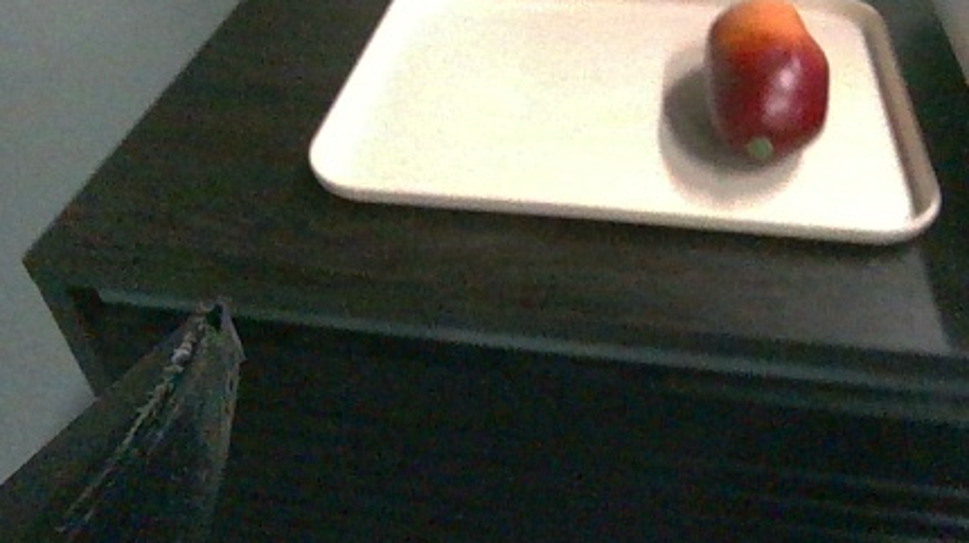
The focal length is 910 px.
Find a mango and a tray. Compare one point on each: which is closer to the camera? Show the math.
Mango: pixel (767, 73), depth ≈ 42.8 cm
Tray: pixel (521, 88), depth ≈ 51.9 cm
Depths: 42.8 < 51.9
Closer to the camera: mango
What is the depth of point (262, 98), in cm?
52.5
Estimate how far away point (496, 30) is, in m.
0.573
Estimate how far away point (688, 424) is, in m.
0.398
